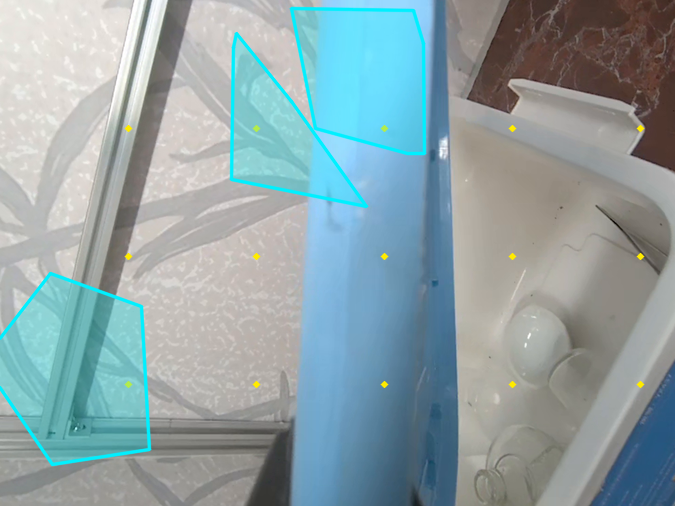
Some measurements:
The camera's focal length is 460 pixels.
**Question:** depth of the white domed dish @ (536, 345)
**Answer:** 0.416 m

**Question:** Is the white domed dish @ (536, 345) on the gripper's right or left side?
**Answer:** right

